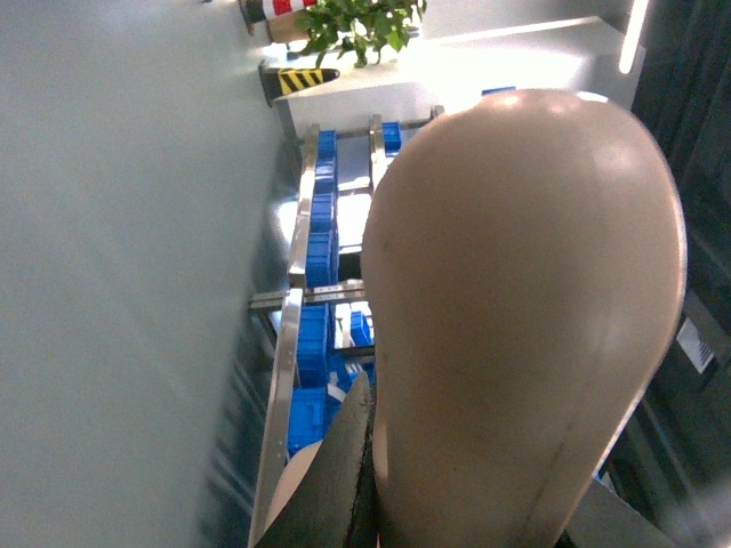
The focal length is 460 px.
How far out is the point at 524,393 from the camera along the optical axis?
6.0cm

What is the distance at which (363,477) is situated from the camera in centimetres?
7.4

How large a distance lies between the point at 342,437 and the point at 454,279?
40 millimetres

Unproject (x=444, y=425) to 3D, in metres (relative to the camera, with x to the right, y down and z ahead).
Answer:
(0.010, 0.020, 0.065)

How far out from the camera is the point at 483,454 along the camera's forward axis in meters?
0.064

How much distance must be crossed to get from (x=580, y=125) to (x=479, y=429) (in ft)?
0.137

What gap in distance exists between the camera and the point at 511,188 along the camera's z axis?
0.179 feet

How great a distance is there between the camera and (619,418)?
6.5cm

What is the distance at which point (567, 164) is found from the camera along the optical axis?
0.054 meters

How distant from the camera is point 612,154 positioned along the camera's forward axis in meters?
0.056

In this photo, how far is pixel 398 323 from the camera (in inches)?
2.54

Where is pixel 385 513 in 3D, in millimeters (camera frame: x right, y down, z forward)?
(2, 38, 75)

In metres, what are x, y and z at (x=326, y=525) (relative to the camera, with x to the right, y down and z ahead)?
(-0.007, 0.035, 0.066)

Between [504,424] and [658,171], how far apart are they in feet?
0.125

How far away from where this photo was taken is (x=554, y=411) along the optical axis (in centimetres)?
6.1
